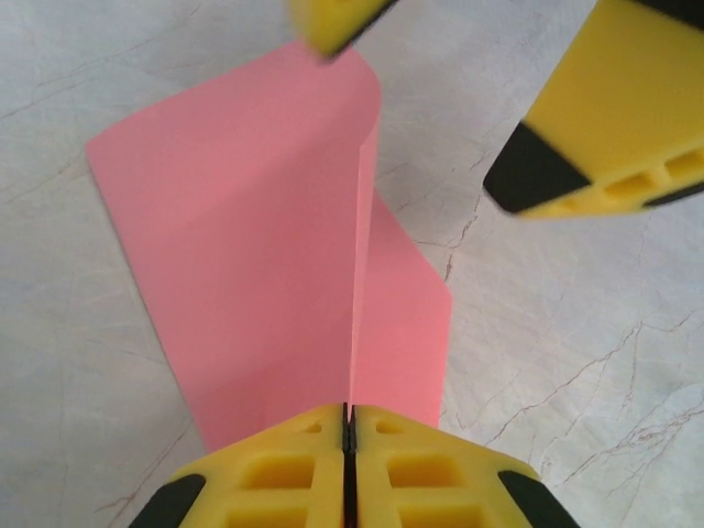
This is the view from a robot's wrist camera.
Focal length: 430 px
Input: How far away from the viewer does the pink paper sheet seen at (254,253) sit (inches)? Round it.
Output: 6 in
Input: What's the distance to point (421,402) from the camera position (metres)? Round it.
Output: 0.14 m
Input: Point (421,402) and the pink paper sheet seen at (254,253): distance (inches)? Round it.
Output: 3 in
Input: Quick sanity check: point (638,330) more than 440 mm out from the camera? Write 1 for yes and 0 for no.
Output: 0
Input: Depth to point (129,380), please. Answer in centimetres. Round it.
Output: 12 cm
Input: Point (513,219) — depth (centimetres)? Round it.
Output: 19 cm
